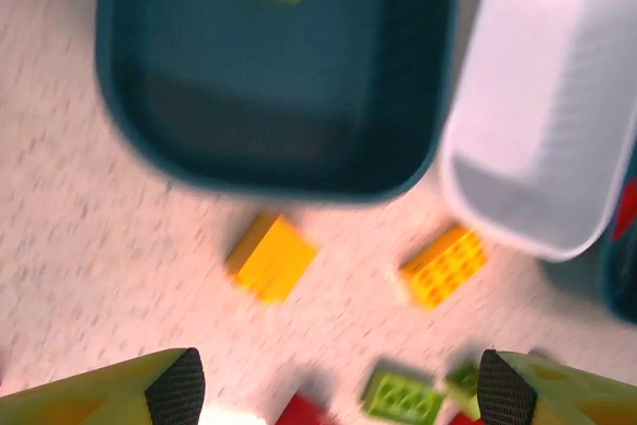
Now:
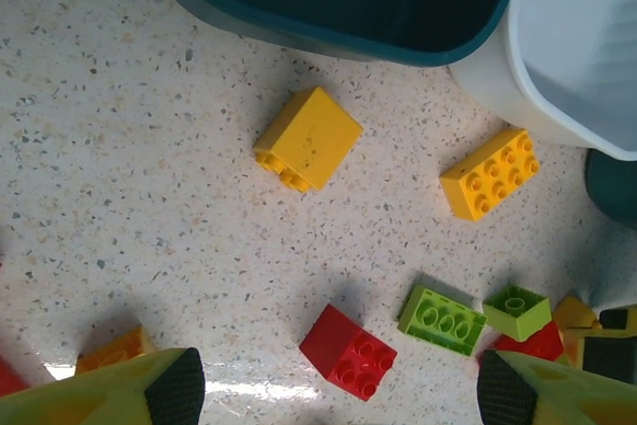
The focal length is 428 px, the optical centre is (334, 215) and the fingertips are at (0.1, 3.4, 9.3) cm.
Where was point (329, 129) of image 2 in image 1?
[292, 245]
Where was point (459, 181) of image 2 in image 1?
[414, 276]
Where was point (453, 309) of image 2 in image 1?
[413, 389]
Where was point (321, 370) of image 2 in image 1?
out of view
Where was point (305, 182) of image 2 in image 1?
[271, 291]
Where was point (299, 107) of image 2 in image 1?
[264, 230]
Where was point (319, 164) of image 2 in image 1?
[283, 275]
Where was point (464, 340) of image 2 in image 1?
[425, 416]
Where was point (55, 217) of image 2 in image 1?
[49, 337]
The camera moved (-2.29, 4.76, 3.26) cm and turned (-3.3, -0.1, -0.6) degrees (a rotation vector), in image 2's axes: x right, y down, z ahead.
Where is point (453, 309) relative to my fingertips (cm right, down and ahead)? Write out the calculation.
Same point in image 1: (413, 389)
Lens distortion: small
Without the rotation = (413, 389) rotated by (3.3, 0.1, 0.6) degrees = (410, 362)
Parallax in y = 362 - 309 = 53 px
Pixels from centre = 362 - 215 = 147 px
Depth = (focal length · move down - pixels from centre · move ahead) / parallax = (428 · 4.76 - 147 · 3.26) / 53 = (2037.28 - 479.22) / 53 = 1558.06 / 53 = 29.4 cm
Right of the camera = (x - centre x) · depth / focal length = (453 - 334) · 29.4 / 428 = 8.2 cm
Down from the camera = (y - centre y) · depth / focal length = (309 - 215) · 29.4 / 428 = 6.5 cm
Offset = (right, down, depth) - fingertips = (8.2, 6.5, 29.4) - (0.1, 3.4, 9.3) = (8.1, 3.1, 20.1) cm
Is that point where the fingertips would close? no
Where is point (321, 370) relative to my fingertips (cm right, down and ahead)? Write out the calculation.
Same point in image 1: out of view, so can't triangulate
Estimated depth ≈ 22.2 cm
Right of the camera = (x - centre x) · depth / focal length = (321 - 334) · 22.2 / 428 = -0.7 cm
Down from the camera = (y - centre y) · depth / focal length = (370 - 215) · 22.2 / 428 = 8.0 cm
Offset = (right, down, depth) - fingertips = (-0.7, 8.0, 22.2) - (0.1, 3.4, 9.3) = (-0.8, 4.6, 12.9) cm
Is that point where the fingertips would close? no
